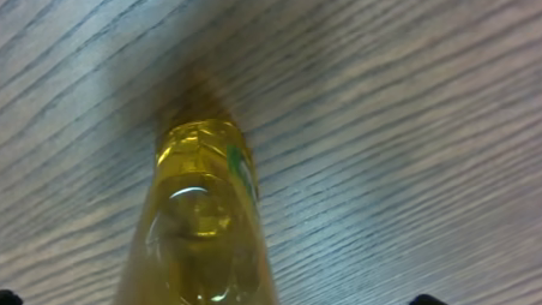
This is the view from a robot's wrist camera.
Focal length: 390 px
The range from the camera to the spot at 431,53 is 183 mm.
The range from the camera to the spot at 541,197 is 222 mm.
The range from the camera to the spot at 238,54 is 170 mm.
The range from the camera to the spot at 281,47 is 172 mm.
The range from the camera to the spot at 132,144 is 178 mm.
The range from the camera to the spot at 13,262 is 192 mm.
